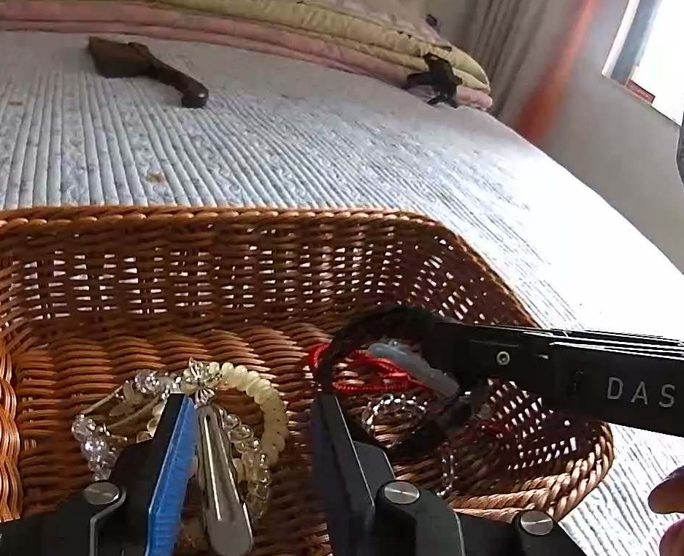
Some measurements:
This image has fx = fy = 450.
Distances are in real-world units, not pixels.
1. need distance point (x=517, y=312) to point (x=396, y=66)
My estimate is 116 centimeters.
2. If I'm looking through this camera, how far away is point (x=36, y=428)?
Somewhere near 14 centimeters.
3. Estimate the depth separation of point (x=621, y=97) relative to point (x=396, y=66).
Point (x=621, y=97) sits 34 centimeters further back.
